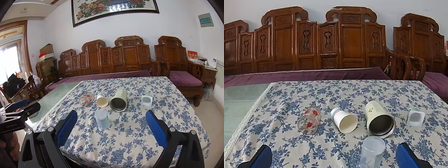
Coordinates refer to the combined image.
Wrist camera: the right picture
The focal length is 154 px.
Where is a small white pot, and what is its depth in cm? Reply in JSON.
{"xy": [415, 116], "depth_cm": 51.3}
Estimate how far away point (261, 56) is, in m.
1.49
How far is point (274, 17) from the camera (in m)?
1.37
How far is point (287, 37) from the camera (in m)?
1.44
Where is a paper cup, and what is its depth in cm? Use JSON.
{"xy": [344, 119], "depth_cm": 48.5}
